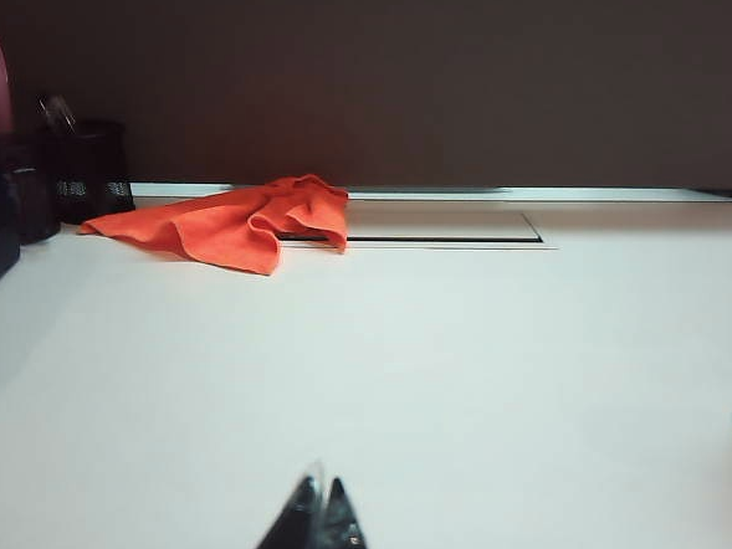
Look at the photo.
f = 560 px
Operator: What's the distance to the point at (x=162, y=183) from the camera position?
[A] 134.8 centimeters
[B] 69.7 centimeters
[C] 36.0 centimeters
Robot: B
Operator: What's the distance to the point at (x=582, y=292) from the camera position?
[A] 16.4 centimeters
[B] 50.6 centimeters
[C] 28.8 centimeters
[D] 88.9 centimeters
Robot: B
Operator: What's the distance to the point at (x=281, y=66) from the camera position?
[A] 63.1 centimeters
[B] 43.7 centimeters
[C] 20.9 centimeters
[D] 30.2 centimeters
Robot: A
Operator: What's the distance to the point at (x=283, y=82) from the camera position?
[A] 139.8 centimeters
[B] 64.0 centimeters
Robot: B
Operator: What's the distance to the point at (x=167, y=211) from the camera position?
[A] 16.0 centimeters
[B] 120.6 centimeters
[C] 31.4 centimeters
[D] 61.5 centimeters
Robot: D
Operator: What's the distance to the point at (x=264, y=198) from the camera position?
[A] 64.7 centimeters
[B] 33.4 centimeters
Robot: A
